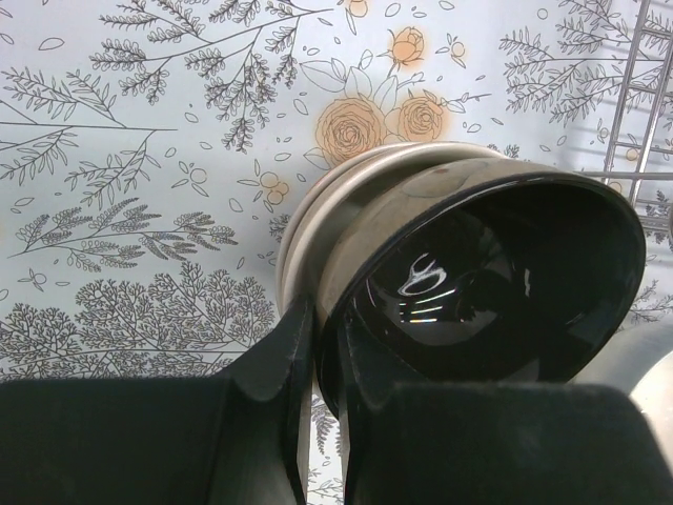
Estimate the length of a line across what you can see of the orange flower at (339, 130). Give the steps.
Actual size ≈ 3.9 cm
Endpoints: (317, 141), (380, 111)
Size in pixels = √((380 - 317)² + (141 - 111)²) = 70 px
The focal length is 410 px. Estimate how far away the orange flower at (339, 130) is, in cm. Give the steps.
Distance from the camera = focal length × actual size / size in pixels = 410 × 3.9 / 70 = 22.8 cm
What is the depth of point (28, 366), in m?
0.22
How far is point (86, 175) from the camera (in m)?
0.20
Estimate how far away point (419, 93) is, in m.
0.23
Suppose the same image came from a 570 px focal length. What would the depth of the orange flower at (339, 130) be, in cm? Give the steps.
Distance from the camera = focal length × actual size / size in pixels = 570 × 3.9 / 70 = 31.8 cm
